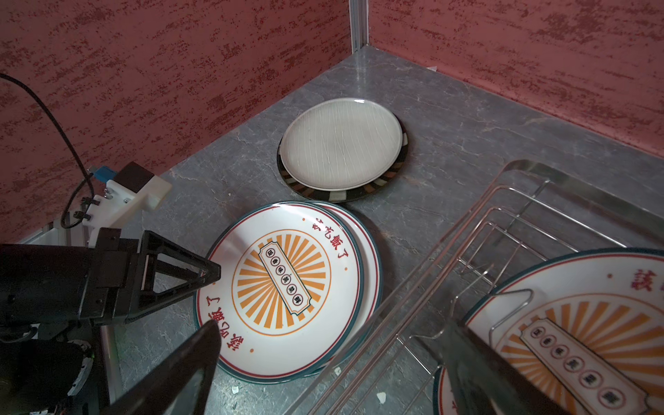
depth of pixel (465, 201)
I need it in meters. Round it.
Looks like 0.33 meters.

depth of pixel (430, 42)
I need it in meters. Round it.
Somewhere near 0.51 meters.

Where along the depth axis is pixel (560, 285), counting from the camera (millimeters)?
190 millimeters, roughly.

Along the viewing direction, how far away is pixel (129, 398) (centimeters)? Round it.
I'd say 6 centimeters.

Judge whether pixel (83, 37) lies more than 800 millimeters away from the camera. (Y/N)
N

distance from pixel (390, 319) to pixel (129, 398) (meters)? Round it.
Straight line: 0.25 meters.

